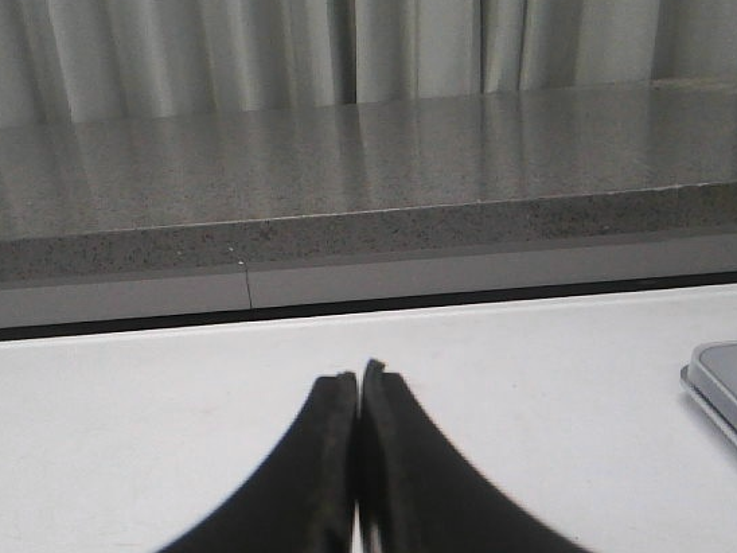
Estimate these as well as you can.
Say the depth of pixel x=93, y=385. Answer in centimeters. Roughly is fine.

51 cm or so.

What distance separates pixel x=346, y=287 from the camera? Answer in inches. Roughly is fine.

It's about 23 in away.

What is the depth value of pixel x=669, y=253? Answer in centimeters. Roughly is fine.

That's 59 cm.

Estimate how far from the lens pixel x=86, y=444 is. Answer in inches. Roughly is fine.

The depth is 17 in.

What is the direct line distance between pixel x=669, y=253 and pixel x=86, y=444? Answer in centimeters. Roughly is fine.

Straight line: 50 cm.

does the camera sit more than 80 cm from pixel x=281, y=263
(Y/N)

N

